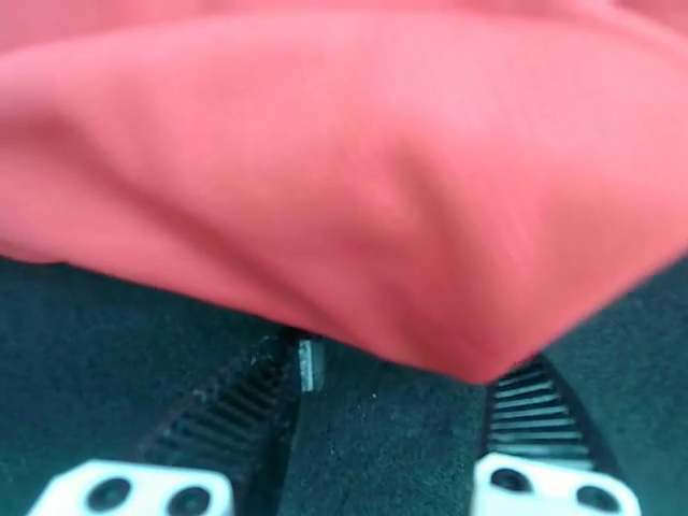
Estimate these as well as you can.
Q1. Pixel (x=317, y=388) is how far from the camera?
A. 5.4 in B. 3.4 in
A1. A.

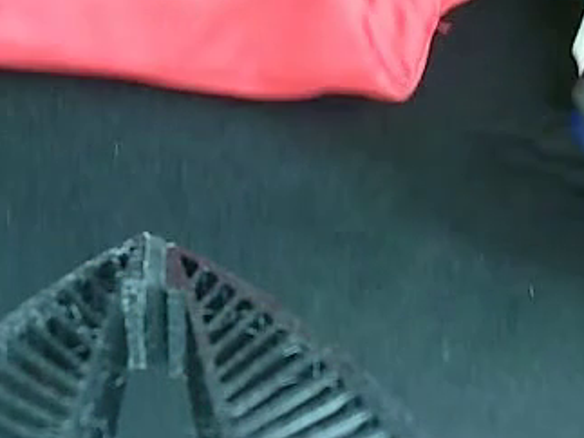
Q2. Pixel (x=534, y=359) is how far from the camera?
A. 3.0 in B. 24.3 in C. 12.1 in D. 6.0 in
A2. C.

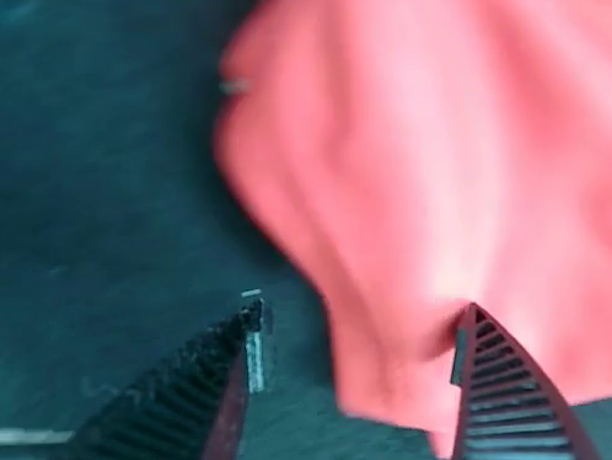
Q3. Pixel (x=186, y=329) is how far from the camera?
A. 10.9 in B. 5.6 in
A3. B.

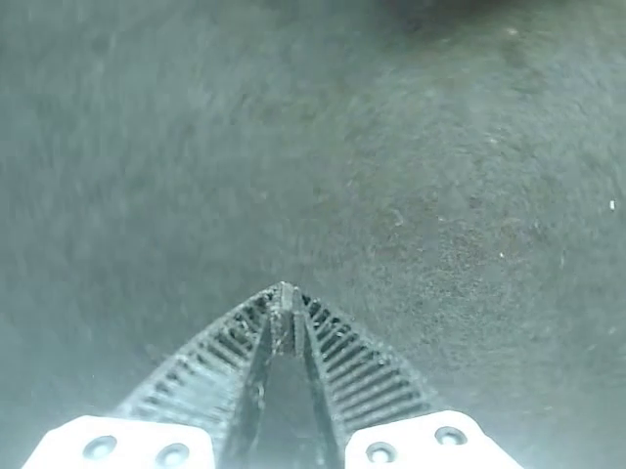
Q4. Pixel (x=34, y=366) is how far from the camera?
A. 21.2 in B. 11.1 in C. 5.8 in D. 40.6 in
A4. C.

